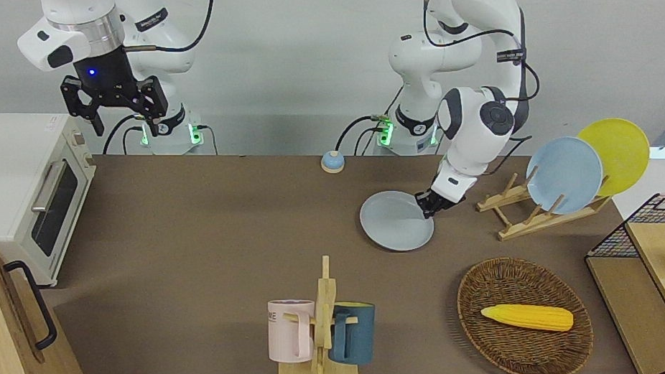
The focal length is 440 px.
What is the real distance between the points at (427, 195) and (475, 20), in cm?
37.4
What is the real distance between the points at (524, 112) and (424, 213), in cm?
32.5
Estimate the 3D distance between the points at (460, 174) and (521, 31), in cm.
30.2
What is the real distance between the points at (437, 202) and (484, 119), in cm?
26.2
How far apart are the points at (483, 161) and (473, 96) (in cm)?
13.1
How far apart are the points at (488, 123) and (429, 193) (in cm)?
24.8
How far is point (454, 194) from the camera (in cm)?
91.7
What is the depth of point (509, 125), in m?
0.822
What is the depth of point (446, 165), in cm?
93.4
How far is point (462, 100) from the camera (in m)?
0.883
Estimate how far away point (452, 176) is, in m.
0.926
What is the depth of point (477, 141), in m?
0.840
